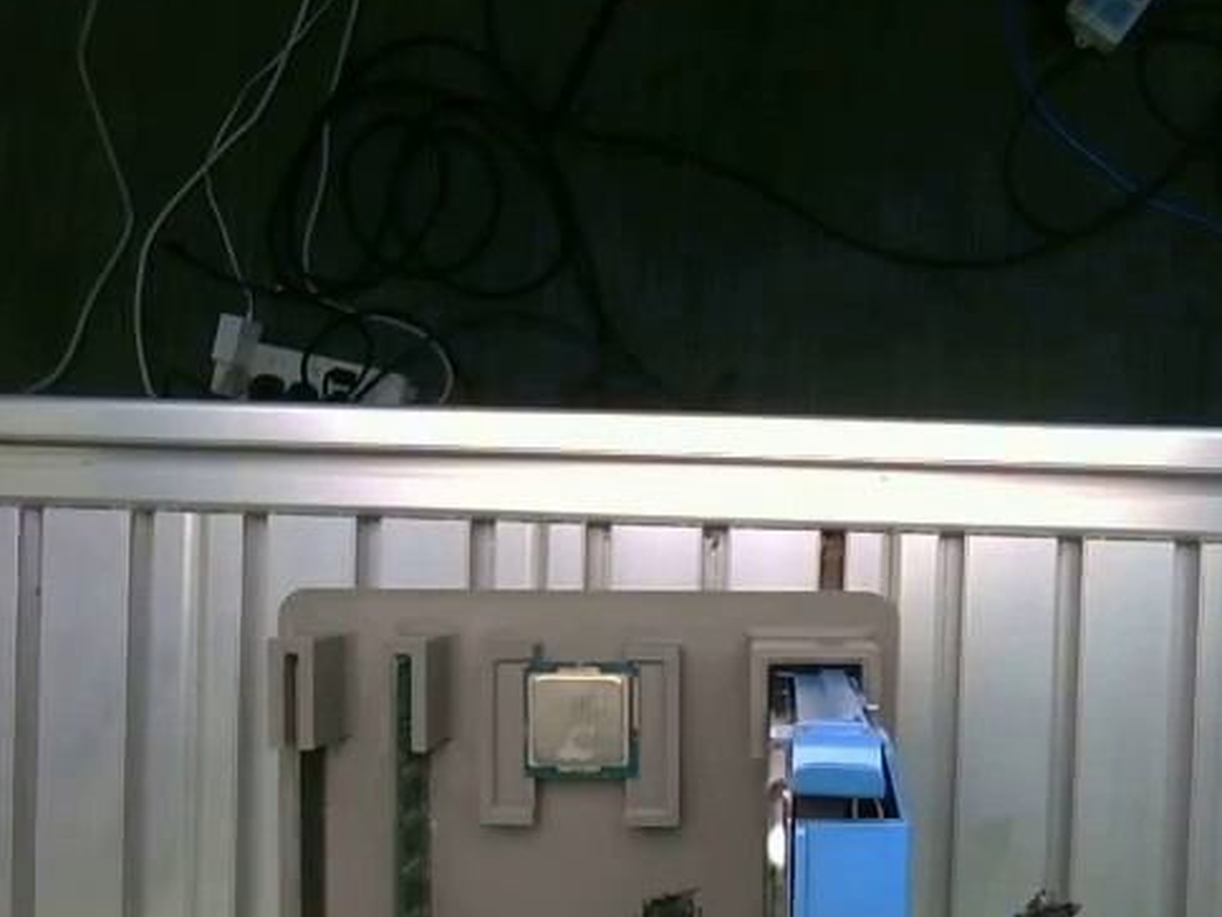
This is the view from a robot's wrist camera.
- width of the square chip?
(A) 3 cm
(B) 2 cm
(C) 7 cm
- (A) 3 cm
